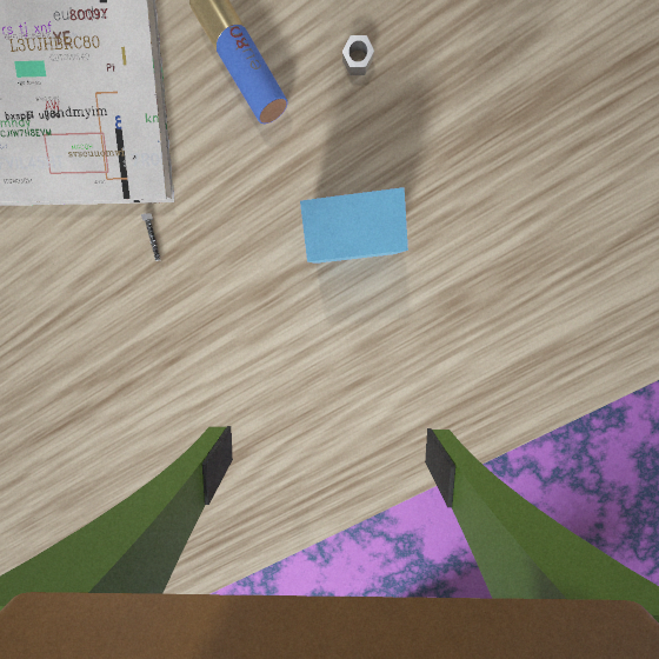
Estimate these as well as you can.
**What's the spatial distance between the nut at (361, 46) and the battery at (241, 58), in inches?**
2.8in

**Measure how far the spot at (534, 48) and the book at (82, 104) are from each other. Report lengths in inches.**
10.8in

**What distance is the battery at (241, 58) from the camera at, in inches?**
7.0in

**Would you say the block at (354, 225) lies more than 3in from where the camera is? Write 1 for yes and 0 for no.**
1

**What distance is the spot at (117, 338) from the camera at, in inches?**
9.2in

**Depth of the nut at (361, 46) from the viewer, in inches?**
7.4in

